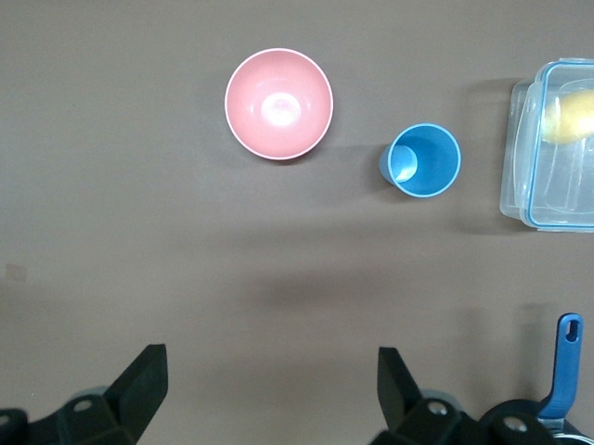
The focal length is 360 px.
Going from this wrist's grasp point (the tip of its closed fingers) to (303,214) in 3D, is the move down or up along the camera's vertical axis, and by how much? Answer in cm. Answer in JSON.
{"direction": "up", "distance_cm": 7.3}

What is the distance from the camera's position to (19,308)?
1.745ft

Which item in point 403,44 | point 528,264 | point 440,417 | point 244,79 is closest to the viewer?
point 440,417

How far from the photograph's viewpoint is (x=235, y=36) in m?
0.484

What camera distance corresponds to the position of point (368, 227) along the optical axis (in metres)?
0.520

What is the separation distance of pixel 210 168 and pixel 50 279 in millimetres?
292

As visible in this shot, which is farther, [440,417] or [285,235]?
[285,235]

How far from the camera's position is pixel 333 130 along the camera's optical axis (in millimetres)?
501

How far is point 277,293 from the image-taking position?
53.1 centimetres

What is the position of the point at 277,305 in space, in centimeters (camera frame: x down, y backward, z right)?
(12.1, -53.3, -3.3)

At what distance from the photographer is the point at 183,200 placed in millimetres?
512

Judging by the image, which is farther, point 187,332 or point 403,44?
point 187,332

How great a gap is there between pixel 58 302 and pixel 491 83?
2.302 feet

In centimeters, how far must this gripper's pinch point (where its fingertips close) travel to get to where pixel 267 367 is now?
41.5

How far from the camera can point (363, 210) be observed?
51.6 centimetres

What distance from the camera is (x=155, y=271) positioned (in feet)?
1.722

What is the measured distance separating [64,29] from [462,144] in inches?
22.42

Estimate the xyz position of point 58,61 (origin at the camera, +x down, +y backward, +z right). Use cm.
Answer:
(-22.2, -48.7, -33.0)

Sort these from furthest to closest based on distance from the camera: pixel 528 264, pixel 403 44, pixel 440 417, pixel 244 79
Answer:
pixel 528 264 → pixel 403 44 → pixel 244 79 → pixel 440 417

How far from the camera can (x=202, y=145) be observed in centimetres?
50.3

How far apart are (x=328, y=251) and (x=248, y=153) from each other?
0.593ft

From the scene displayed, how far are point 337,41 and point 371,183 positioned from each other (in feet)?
0.653

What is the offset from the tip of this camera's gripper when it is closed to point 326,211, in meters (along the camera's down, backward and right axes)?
(-0.077, -0.352, 0.049)

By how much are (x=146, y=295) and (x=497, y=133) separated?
22.02 inches

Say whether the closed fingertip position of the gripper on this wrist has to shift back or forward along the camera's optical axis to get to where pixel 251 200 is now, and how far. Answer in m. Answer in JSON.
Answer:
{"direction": "forward", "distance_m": 0.349}

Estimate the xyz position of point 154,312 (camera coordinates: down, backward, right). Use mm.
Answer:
(133, -533, -216)
